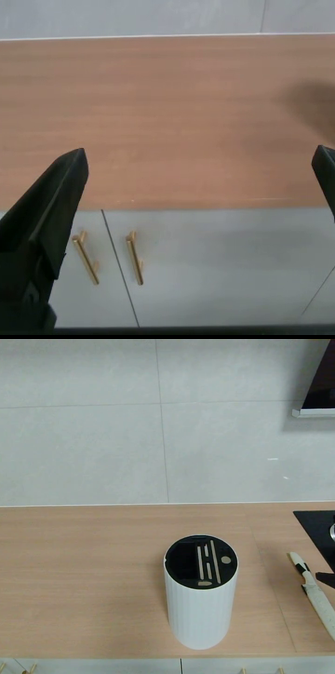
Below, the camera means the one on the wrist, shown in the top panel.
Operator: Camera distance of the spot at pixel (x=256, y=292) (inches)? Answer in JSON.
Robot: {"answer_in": 26.6}
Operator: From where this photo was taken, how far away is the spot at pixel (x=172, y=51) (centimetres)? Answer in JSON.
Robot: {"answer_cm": 77.9}
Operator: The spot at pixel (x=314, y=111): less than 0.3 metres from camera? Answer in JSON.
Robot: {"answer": false}
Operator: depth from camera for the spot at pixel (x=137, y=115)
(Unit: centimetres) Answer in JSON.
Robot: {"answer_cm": 56.8}
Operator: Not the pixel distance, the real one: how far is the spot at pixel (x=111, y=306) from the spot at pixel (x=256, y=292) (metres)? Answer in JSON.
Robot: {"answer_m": 0.351}
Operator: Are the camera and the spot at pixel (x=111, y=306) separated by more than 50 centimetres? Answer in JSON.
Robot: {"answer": true}
